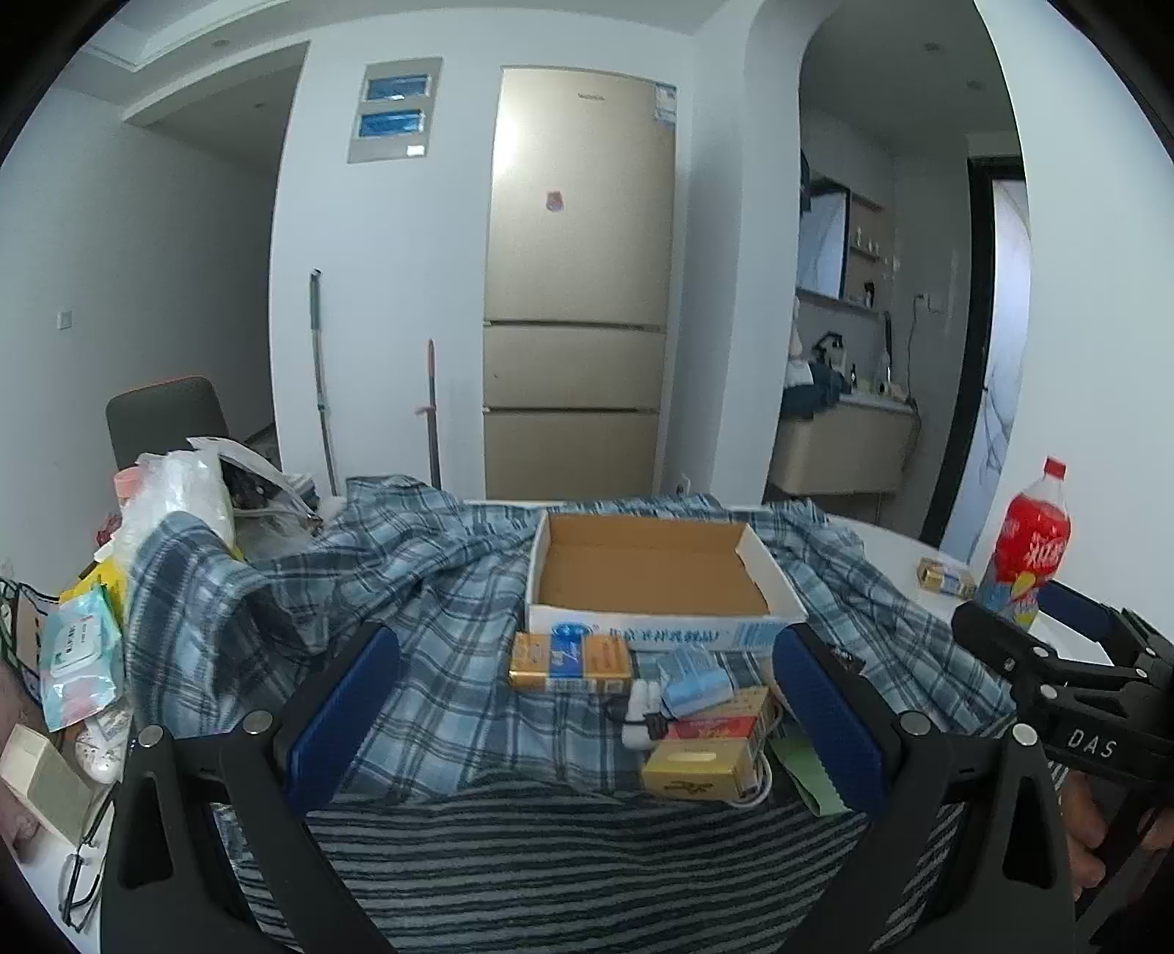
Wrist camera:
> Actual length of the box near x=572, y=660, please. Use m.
0.088 m
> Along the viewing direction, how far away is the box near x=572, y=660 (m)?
0.313 m
